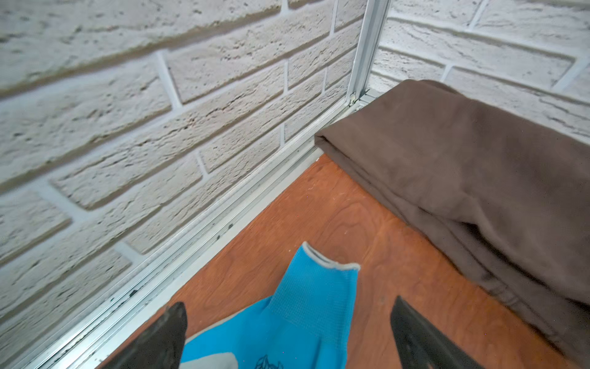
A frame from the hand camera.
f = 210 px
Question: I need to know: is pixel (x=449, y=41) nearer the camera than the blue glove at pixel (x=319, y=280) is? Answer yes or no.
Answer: No

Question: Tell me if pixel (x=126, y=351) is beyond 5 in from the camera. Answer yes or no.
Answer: No

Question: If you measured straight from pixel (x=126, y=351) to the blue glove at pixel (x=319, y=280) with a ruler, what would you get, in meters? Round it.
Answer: About 0.16 m

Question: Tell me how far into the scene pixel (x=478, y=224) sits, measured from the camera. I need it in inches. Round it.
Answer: About 8 in

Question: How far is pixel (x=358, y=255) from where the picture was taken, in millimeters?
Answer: About 224 mm

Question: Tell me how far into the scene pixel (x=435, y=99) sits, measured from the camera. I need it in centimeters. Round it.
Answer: About 32 cm

